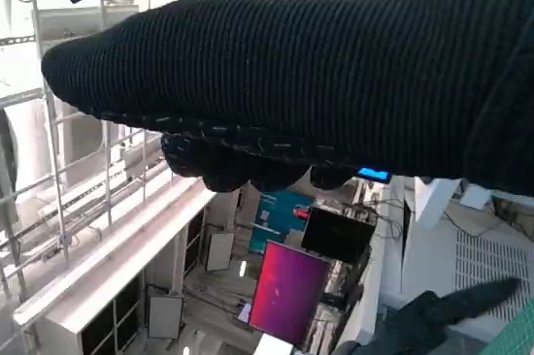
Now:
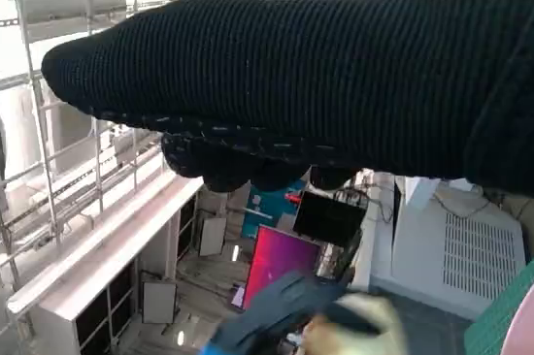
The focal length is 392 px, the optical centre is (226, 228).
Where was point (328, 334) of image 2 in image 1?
moved
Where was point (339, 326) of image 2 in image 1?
moved
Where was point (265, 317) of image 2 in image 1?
moved
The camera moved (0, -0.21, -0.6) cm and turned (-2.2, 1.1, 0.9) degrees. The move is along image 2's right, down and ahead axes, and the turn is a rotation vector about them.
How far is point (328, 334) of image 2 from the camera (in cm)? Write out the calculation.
In image 1: it moved, so can't triangulate
Depth ≈ 21.0 cm
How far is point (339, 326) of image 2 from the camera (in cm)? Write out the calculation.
In image 1: it moved, so can't triangulate
Depth ≈ 21.0 cm
